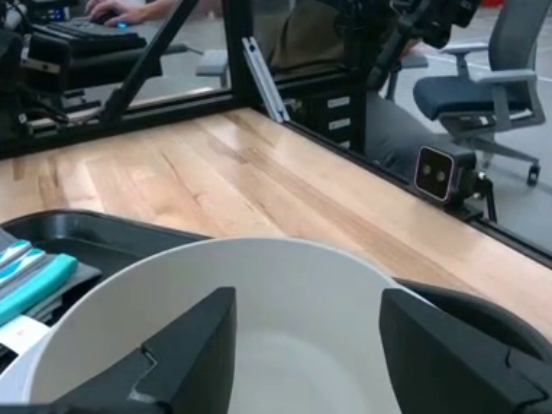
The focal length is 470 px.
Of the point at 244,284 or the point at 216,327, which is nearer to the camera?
the point at 216,327

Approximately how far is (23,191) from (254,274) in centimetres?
38.3

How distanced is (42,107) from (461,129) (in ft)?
5.823

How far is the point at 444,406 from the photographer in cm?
7.5

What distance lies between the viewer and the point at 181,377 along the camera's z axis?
0.063 m

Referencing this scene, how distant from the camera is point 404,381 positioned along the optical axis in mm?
90

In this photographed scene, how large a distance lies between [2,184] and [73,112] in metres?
0.196

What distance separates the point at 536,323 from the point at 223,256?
207 mm

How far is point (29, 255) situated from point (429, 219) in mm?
342

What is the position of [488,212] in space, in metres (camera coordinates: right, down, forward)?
(0.193, 0.005, 0.428)

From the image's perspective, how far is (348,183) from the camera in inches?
19.97

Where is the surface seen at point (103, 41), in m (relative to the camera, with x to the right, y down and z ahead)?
(-0.338, -0.324, 0.922)

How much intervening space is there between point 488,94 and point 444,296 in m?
1.942

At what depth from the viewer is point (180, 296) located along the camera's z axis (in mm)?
269

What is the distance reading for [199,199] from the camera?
1.615 ft

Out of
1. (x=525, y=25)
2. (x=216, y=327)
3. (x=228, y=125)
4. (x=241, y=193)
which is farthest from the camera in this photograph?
(x=525, y=25)

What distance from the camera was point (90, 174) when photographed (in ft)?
1.855

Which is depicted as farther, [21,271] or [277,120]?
[277,120]

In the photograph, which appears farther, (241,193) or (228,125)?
(228,125)

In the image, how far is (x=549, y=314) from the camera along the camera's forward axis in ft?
1.016

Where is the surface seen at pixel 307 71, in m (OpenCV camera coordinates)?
(0.056, -0.240, 0.844)

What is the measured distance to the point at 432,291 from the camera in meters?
0.303

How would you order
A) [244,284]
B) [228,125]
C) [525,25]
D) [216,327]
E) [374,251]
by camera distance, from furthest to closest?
1. [525,25]
2. [228,125]
3. [374,251]
4. [244,284]
5. [216,327]
